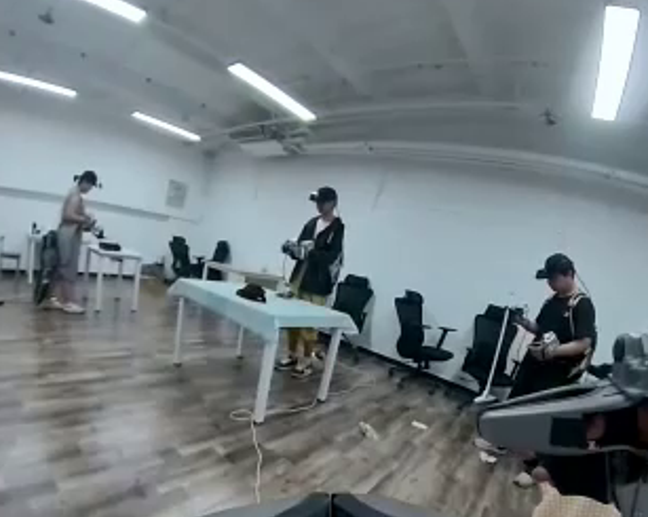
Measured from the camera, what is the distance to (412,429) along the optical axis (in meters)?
2.280

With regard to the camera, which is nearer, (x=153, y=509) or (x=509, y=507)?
(x=153, y=509)

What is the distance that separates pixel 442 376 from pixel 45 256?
5.419 m

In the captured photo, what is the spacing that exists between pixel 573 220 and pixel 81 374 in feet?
16.827

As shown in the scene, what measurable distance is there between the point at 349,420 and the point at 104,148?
708.0cm

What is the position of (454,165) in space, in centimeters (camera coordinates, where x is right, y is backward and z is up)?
(177.6, -428.5, 133.1)

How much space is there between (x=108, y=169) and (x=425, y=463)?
757.6cm

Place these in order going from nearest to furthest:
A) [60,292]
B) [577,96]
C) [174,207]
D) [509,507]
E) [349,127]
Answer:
[509,507] → [577,96] → [60,292] → [349,127] → [174,207]

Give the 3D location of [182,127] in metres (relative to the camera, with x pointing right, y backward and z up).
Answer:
(-2.619, -5.782, 2.551)

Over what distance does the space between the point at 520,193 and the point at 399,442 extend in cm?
334.8

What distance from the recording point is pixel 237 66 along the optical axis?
10.750ft

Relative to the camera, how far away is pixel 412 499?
1.381 m

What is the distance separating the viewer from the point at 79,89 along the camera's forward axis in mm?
4988

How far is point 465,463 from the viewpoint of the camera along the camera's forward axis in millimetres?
1843

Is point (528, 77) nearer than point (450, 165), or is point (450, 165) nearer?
point (528, 77)

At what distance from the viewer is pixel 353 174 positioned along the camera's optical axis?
5292mm

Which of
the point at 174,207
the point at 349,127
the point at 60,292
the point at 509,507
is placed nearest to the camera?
the point at 509,507

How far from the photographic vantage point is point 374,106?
388.1 cm

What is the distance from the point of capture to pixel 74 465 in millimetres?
1060

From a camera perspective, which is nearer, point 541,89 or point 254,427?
point 254,427

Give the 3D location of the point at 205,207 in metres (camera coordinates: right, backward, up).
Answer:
(-2.947, -7.910, 1.342)

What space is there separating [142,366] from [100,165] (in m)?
5.528

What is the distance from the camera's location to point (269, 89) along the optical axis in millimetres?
3683
